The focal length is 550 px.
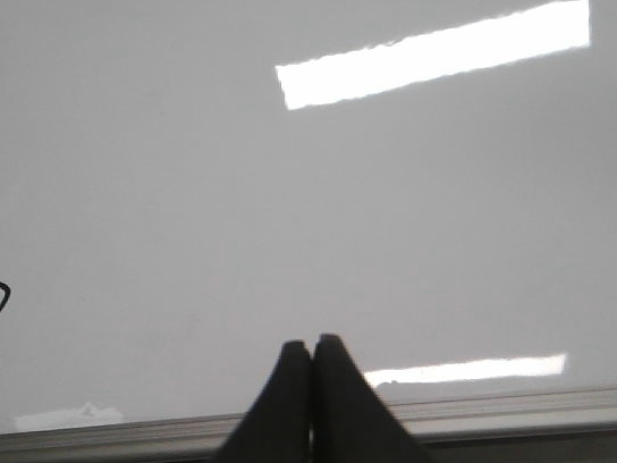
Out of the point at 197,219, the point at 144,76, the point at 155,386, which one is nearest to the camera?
the point at 155,386

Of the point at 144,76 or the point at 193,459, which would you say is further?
the point at 144,76

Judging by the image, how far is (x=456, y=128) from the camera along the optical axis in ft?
1.05

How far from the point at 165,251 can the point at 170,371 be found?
0.07m

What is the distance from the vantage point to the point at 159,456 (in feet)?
0.99

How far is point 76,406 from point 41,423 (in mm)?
23

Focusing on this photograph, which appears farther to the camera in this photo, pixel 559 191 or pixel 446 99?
pixel 446 99

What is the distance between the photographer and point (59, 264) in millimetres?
348

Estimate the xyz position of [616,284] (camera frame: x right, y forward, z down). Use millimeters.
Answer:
(159, 287, 27)

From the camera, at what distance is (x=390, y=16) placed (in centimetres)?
34.3

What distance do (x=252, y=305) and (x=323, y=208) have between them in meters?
0.07

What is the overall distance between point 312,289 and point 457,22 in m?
0.18

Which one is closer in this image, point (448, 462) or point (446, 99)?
point (448, 462)

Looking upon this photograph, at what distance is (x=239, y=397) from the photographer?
30.7 cm

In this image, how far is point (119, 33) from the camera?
0.38 meters

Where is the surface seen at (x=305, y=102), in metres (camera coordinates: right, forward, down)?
(-0.002, 0.342, -0.079)

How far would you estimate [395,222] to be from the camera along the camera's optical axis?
31.5 cm

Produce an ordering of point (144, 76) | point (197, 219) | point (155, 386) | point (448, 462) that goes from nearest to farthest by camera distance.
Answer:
point (448, 462) → point (155, 386) → point (197, 219) → point (144, 76)

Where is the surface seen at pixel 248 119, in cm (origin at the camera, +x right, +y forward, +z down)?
(-3.7, 34.7, -7.0)

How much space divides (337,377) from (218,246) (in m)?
0.24

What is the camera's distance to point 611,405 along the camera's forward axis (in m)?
0.27

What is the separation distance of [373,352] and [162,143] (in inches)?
7.26

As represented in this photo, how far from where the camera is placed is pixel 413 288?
0.999 ft
